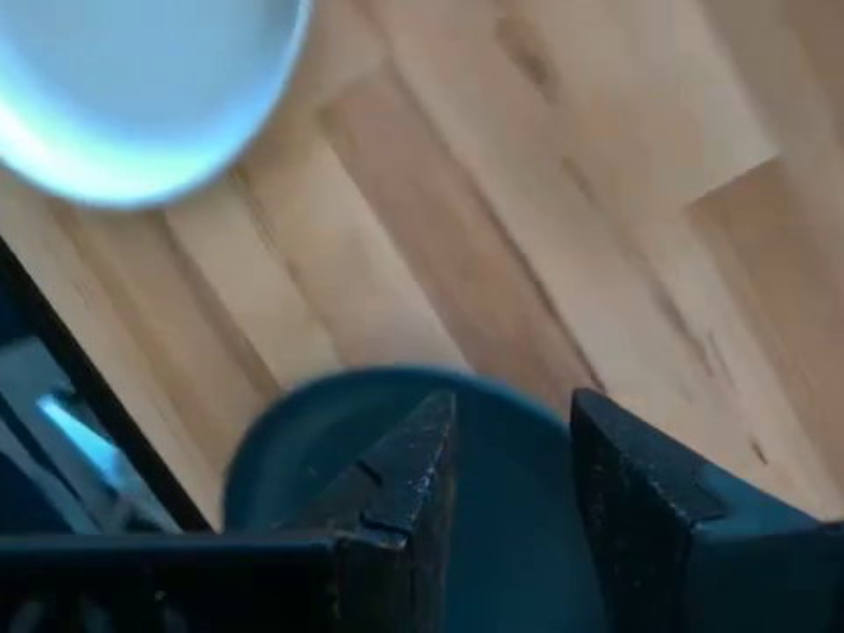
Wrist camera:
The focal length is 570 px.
Prompt: Give me the fingertip distance to the off-white plate @ (116, 94).
a) 236 millimeters b) 29 millimeters c) 118 millimeters d) 59 millimeters
Response: a

Prompt: Give me the fingertip distance to the dark teal plate @ (523, 588).
a) 101 millimeters b) 192 millimeters
Response: b

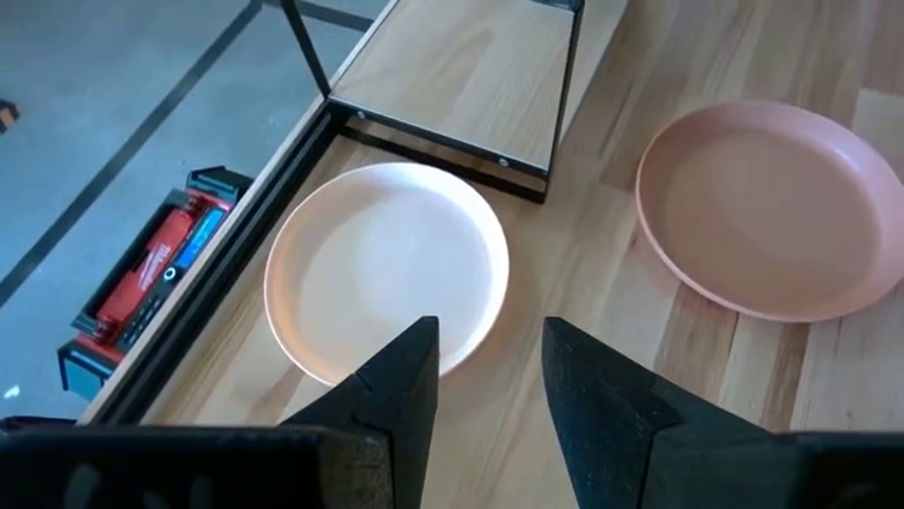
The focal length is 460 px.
Prompt: Give me the fingertip distance to the terracotta pink plate @ (770, 192).
a) 357 millimeters b) 629 millimeters
Response: a

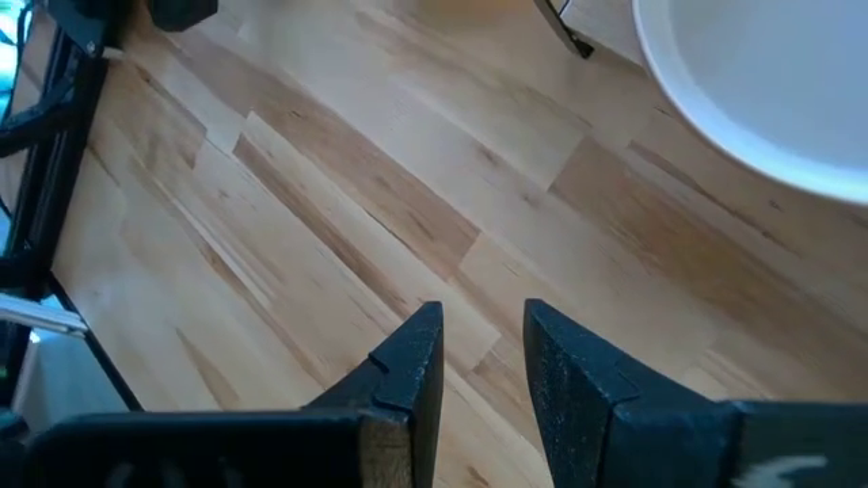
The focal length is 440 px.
Prompt: Give me the fingertip distance to the off-white plate @ (757, 61).
a) 156 millimeters b) 266 millimeters
Response: a

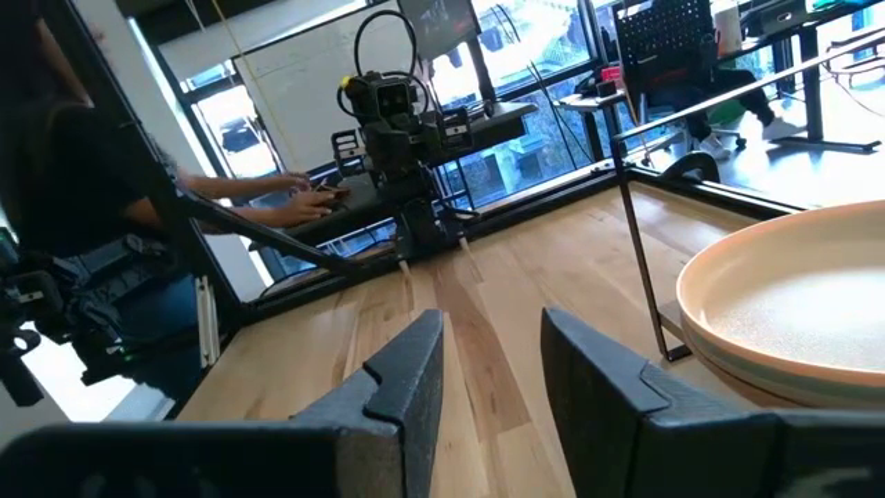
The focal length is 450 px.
Prompt: Give me the fingertip distance to the off-white plate @ (781, 288).
a) 269 millimeters b) 139 millimeters
Response: a

